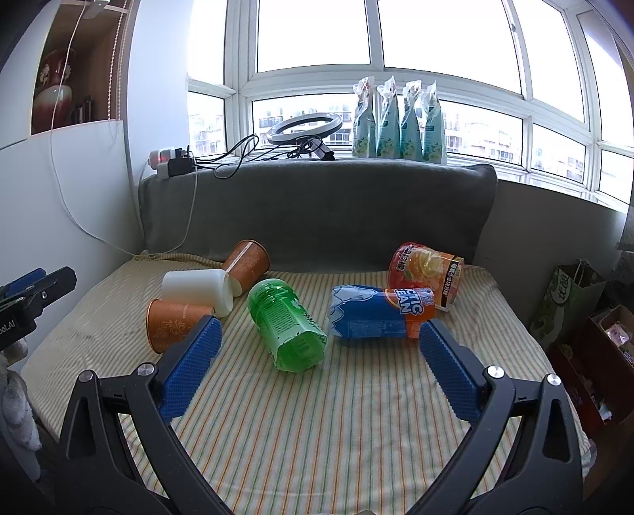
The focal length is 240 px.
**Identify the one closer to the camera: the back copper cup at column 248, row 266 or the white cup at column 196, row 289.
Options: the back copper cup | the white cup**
the white cup

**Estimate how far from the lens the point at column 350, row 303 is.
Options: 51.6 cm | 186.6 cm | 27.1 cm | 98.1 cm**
27.1 cm

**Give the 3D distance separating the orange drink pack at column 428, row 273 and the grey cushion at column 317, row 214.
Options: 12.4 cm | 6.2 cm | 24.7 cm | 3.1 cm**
24.7 cm

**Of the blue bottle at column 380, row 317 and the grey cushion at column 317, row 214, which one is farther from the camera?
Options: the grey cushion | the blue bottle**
the grey cushion

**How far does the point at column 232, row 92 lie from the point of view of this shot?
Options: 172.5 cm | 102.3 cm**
102.3 cm

